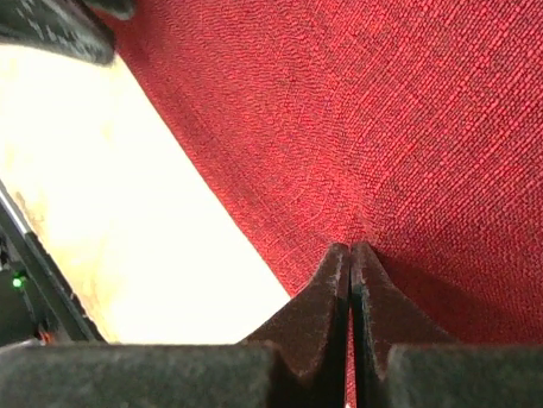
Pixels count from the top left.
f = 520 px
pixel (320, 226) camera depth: 16.2 cm
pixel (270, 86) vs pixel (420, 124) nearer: Pixel (420, 124)
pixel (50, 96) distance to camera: 32.5 cm
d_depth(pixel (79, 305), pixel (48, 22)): 22.7 cm
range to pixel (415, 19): 11.4 cm
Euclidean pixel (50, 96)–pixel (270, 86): 20.9 cm
